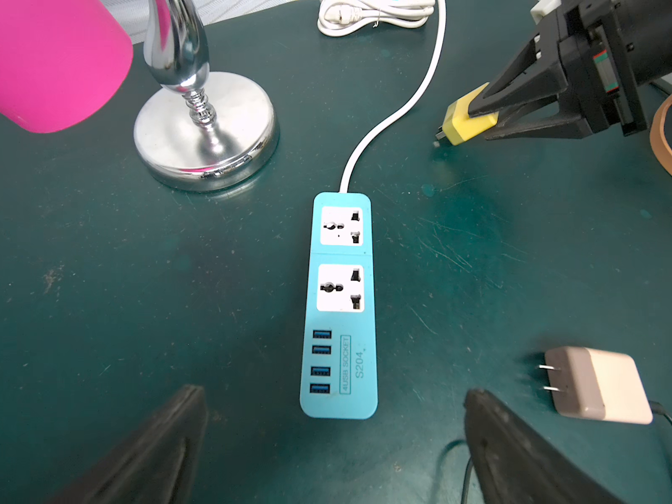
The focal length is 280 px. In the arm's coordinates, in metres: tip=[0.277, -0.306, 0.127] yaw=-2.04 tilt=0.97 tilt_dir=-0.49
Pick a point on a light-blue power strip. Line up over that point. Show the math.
Light-blue power strip: at (339, 305)
Going straight down, the gripper lands at: (333, 408)
Error right in the picture: about 0.005 m
Error up in the picture: about 0.060 m
Picture right, in the arm's axes = (cos(yaw), sin(yaw)) = (cos(-2.04), sin(-2.04)) = (-0.452, -0.892)
Picture up, in the arm's axes = (-sin(yaw), cos(yaw)) = (0.892, -0.452)
Move = error right * picture right + error up * picture up = 0.005 * (-0.452, -0.892) + 0.060 * (0.892, -0.452) = (0.051, -0.032) m
Goal = tip + move = (0.277, -0.306) + (0.051, -0.032) = (0.328, -0.338) m
Length of the move = sqrt(0.051^2 + (-0.032)^2) = 0.060 m
Lined up to begin with (within 0.02 m)? 0.060 >= 0.02, so no
